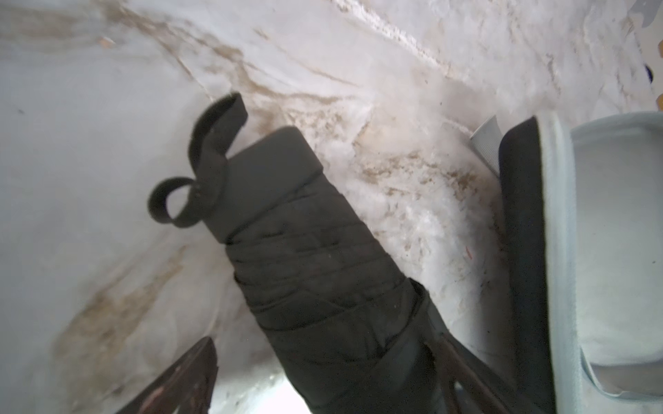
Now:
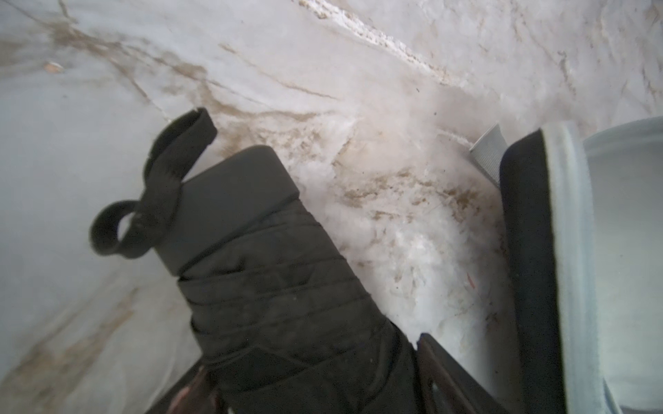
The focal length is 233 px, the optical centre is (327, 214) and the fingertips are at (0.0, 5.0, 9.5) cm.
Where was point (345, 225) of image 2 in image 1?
[363, 199]
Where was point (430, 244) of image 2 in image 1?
[434, 219]
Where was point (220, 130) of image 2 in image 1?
[255, 108]
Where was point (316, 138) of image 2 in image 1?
[338, 120]
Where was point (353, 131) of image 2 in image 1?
[370, 116]
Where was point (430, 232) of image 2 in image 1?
[435, 208]
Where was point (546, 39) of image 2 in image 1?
[536, 42]
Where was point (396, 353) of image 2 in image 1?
[417, 301]
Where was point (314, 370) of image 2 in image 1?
[350, 312]
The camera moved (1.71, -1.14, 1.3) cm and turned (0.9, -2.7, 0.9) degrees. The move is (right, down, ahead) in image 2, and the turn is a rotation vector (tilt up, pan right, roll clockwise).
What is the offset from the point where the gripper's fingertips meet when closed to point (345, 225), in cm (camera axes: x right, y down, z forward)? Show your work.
Same point in image 1: (363, 199)
Lens distortion: small
Corrected for the turn = (363, 199) rotated by (-0.9, 2.7, -0.9) degrees = (374, 202)
Disparity in x = 374 − 345 = 29 px
Pixels from centre = 374 − 327 = 47 px
Depth = (focal length × move right − pixels from centre × move ahead) / disparity = (233 × 1.71 − 47 × 1.3) / 29 = (398.43 − 61.1) / 29 = 337.33 / 29 = 11.6 cm
Right of the camera = (x − centre x) × depth / focal length = (345 − 327) × 11.6 / 233 = 0.9 cm
Down from the camera = (y − centre y) × depth / focal length = (225 − 214) × 11.6 / 233 = 0.5 cm
Offset = (right, down, depth) − fingertips = (0.9, 0.5, 11.6) − (0.0, 5.0, 9.5) = (0.9, -4.5, 2.1) cm
Would closing now pinch that exact spot? no
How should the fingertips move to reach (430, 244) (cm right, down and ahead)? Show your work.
Same point in image 1: (434, 219)
Lens distortion: small
Corrected for the turn = (434, 219) rotated by (-0.9, 2.7, -0.9) degrees = (448, 221)
Disparity in y = 221 − 244 = -23 px
Pixels from centre = 221 − 214 = 7 px
Depth = (focal length × move down − pixels from centre × move ahead) / disparity = (233 × (-1.14) − 7 × 1.3) / (-23) = (-265.62 − 9.1) / (-23) = -274.72 / (-23) = 11.9 cm
Right of the camera = (x − centre x) × depth / focal length = (430 − 327) × 11.9 / 233 = 5.3 cm
Down from the camera = (y − centre y) × depth / focal length = (244 − 214) × 11.9 / 233 = 1.5 cm
Offset = (right, down, depth) − fingertips = (5.3, 1.5, 11.9) − (0.0, 5.0, 9.5) = (5.3, -3.5, 2.4) cm
Would closing now pinch that exact spot? no
